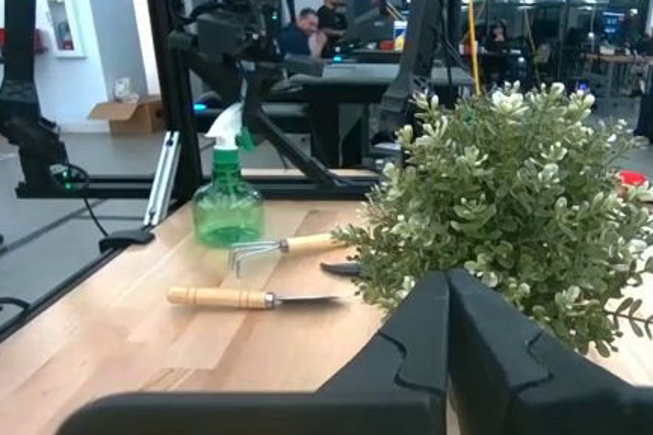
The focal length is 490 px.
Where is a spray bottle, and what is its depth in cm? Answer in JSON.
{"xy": [227, 201], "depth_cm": 58.0}
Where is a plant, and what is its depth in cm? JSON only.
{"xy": [505, 203], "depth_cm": 24.3}
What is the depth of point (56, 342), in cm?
41.4
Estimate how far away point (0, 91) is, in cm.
71.7
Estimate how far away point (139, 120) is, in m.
5.39
